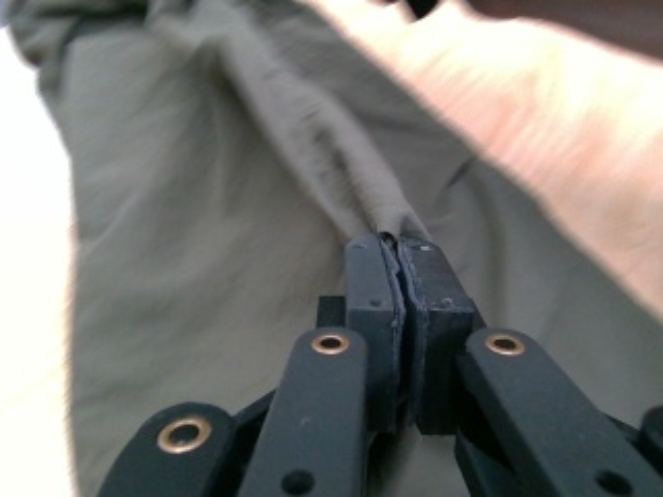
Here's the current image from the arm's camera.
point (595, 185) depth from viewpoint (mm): 304
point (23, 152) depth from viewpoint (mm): 296
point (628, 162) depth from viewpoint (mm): 315
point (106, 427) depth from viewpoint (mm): 210
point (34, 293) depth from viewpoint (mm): 246
